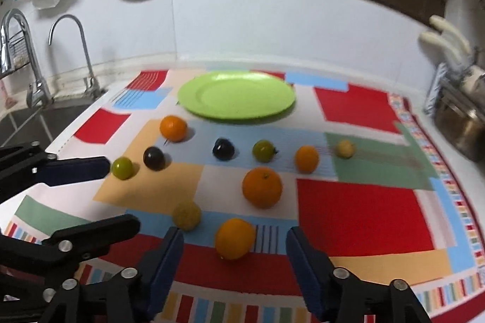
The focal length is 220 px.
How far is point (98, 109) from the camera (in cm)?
36.4
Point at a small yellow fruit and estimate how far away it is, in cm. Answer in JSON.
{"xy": [187, 215], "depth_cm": 19.0}
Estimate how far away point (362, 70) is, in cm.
43.7
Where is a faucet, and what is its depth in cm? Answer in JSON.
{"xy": [93, 88], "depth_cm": 45.3}
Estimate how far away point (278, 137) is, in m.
0.310
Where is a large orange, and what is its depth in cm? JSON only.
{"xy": [262, 186], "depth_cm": 20.5}
